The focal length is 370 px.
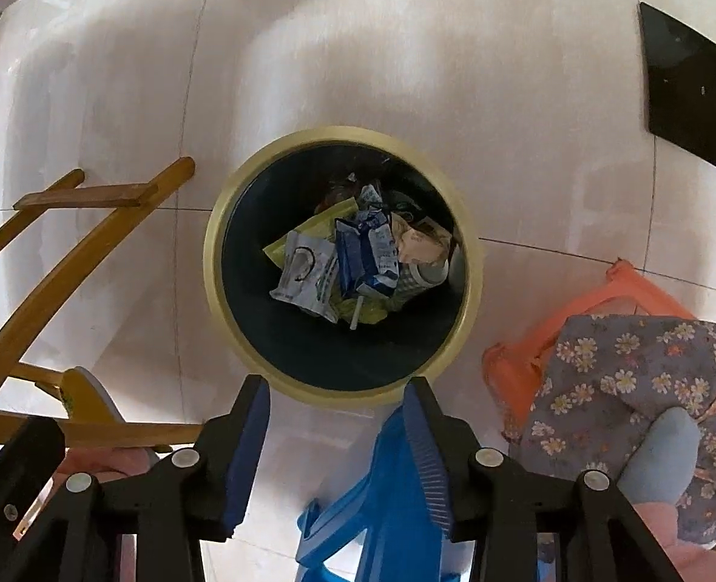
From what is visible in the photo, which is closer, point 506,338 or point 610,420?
point 610,420

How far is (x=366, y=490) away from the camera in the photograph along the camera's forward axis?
47.7 centimetres

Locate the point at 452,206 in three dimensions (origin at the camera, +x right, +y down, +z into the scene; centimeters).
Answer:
(7.1, -6.3, 26.8)

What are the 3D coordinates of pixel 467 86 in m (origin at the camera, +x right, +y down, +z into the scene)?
(0.166, -0.302, 0.478)

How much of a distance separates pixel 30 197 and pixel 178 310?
0.401 metres

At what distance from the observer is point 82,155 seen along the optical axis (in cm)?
63.0

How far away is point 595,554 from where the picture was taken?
0.151 feet

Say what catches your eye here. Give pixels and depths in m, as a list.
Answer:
- trash bin [222,269]: 0.336 m

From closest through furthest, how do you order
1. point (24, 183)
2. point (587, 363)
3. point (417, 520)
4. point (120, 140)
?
point (587, 363) → point (417, 520) → point (120, 140) → point (24, 183)

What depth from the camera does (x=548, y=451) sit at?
0.844 ft

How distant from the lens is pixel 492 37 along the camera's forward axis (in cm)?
45.2

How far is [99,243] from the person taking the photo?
401mm

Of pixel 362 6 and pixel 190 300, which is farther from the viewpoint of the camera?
pixel 190 300

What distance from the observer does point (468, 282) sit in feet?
0.930

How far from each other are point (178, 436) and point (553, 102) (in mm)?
837

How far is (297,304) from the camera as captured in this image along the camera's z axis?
17.67 inches

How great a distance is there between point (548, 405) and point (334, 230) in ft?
0.926

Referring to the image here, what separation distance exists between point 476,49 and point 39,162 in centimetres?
102.9
